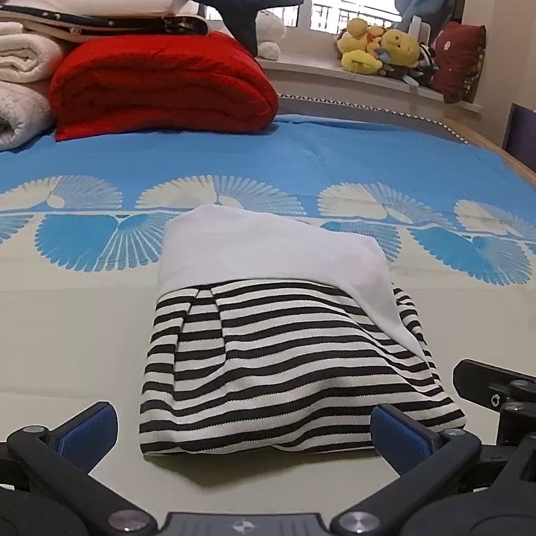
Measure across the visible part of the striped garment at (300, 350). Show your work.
True span ≈ 14.2 cm
Edge pixels: (300, 280), (302, 451)
Span in pixels = √((302 - 300)² + (451 - 280)²) = 171 px
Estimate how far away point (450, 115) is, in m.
1.370
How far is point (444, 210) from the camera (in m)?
0.711
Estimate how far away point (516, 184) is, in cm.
92.3
